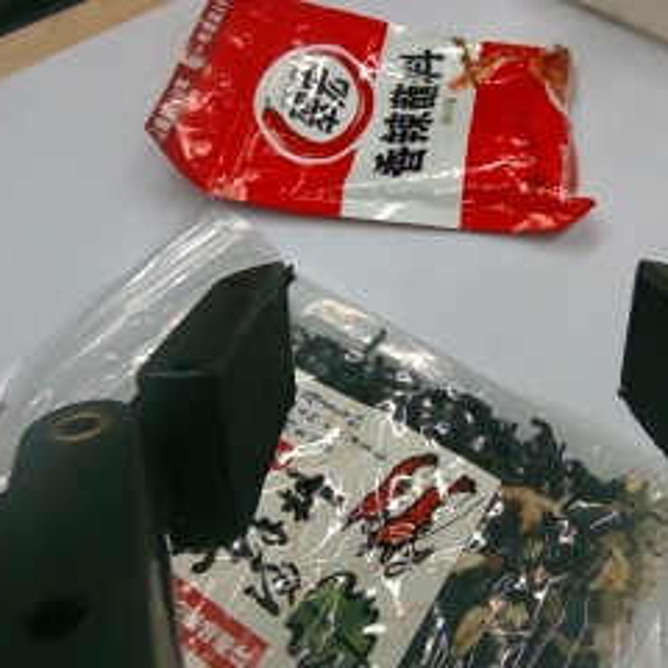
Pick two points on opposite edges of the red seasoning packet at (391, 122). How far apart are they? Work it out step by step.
Physical size ≈ 20.9 cm
Edges: (169, 83), (575, 156)
Apparent size = √((575 − 169)² + (156 − 83)²) = 413 px
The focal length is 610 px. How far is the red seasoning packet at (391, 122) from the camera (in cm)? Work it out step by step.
Depth = focal length × physical size / apparent size = 610 × 20.9 / 413 = 30.9 cm
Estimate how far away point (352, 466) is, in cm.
20.6
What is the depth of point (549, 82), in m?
0.326
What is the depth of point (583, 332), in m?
0.265
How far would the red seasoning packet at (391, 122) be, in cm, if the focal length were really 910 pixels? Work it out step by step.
Depth = focal length × physical size / apparent size = 910 × 20.9 / 413 = 46.1 cm
